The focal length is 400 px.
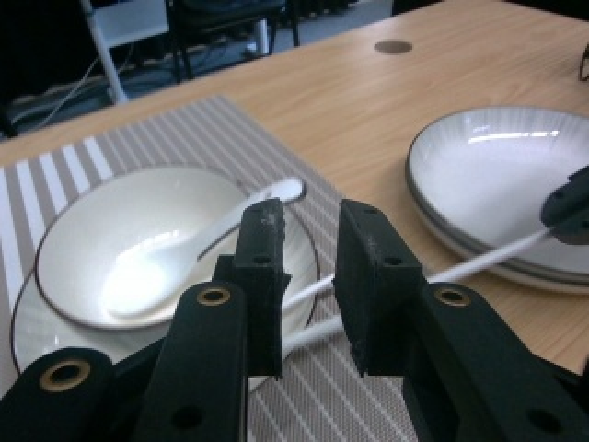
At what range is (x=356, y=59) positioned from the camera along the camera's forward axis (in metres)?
0.520

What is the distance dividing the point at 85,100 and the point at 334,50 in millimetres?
1679

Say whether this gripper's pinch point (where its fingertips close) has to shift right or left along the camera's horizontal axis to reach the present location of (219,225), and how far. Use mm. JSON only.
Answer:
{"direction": "left", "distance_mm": 44}

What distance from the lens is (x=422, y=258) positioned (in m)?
0.279

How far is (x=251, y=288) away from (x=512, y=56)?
55.3 centimetres

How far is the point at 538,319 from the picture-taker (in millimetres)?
244

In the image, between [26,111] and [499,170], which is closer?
[499,170]

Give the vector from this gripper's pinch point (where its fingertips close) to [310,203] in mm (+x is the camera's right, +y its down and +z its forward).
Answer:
(9, -22, 211)

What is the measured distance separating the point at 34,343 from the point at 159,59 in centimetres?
215.3

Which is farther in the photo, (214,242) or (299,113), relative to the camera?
(299,113)

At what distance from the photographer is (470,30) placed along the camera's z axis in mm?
567

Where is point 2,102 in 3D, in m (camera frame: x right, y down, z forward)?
(-1.353, -0.551, 1.768)

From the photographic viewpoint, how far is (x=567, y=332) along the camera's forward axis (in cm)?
23.8

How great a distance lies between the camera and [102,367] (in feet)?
0.179

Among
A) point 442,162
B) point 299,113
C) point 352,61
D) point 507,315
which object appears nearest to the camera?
point 507,315

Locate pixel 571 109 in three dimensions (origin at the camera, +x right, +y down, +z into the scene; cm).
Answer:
(27.5, -11.1, 41.0)

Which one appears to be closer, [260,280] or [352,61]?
[260,280]

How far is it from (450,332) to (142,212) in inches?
8.69

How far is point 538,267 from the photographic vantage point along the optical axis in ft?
0.731

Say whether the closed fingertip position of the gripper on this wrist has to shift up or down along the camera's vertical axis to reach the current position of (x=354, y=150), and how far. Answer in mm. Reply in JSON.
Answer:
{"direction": "up", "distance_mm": 74}

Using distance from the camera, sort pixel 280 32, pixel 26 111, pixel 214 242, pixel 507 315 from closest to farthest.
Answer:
pixel 214 242, pixel 507 315, pixel 26 111, pixel 280 32

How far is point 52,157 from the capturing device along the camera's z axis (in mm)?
390

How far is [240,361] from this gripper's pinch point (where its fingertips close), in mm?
61

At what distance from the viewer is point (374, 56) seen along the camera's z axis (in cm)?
52.3

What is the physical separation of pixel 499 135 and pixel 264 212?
312 millimetres

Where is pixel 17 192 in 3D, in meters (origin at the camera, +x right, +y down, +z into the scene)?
(-0.255, -0.026, 0.352)

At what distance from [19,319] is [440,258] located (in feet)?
0.871
